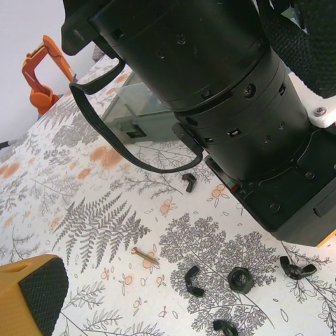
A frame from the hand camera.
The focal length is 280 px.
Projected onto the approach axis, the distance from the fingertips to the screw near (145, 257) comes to 5 in.
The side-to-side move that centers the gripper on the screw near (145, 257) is 2 in to the left.
